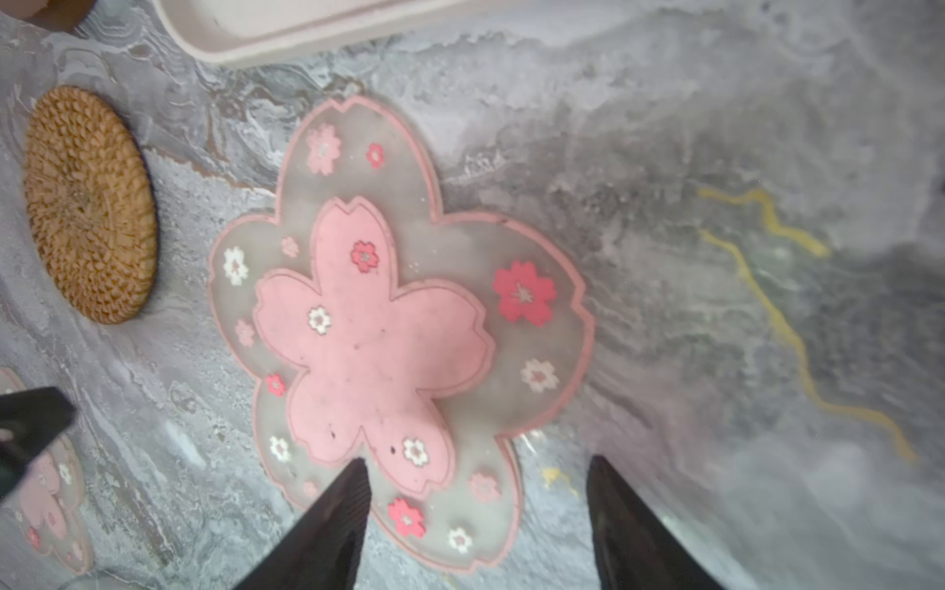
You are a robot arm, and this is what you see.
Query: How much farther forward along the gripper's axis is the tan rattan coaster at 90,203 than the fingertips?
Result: Approx. 103 mm.
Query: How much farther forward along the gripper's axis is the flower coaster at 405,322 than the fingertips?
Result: Approx. 35 mm.
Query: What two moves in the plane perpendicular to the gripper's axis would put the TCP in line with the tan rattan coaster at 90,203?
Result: It's 187 mm to the left and 49 mm up in the gripper's frame.
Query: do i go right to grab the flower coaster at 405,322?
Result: No
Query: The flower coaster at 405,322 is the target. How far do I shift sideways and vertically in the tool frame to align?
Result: To center the flower coaster at 405,322 on the tool axis, the gripper moves 22 mm to the left and 26 mm up.
